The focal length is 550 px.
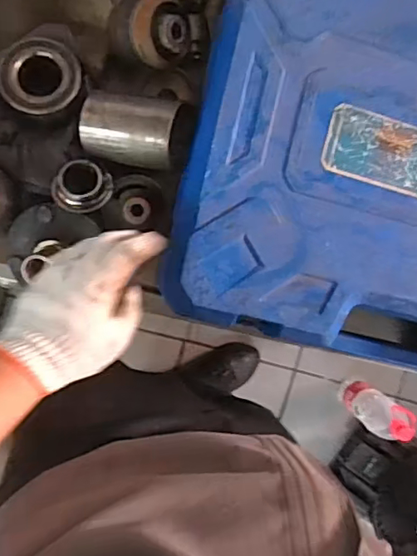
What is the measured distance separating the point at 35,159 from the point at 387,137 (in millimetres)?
367

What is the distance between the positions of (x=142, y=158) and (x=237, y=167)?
0.318 ft

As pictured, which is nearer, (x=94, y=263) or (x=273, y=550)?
(x=273, y=550)

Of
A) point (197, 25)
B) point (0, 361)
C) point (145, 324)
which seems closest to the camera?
point (0, 361)

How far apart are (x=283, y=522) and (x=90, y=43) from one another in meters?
0.545

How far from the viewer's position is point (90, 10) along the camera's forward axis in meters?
0.624

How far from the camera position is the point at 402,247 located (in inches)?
22.56

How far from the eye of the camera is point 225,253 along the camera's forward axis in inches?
21.11

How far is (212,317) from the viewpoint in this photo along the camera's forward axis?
0.547 meters

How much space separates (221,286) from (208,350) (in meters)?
0.897

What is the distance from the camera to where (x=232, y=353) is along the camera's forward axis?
1398 millimetres

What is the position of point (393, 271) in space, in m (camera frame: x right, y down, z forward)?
(0.192, -0.007, 0.571)

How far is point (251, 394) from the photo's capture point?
145.8cm

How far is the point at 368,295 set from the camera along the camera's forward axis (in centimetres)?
56.6

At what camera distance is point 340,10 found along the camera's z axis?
0.556m

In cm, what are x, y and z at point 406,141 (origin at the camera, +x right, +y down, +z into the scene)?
(20.4, -14.0, 56.9)

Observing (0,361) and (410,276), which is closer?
(0,361)

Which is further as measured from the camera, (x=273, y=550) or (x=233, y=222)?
(x=233, y=222)

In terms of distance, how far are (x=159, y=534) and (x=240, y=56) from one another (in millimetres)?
427

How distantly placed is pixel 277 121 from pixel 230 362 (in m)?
0.904

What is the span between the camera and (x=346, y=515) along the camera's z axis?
1.092 ft

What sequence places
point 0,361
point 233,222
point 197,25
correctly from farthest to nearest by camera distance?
1. point 197,25
2. point 233,222
3. point 0,361

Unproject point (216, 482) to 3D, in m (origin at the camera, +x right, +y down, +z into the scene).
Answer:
(0.005, 0.130, 0.349)
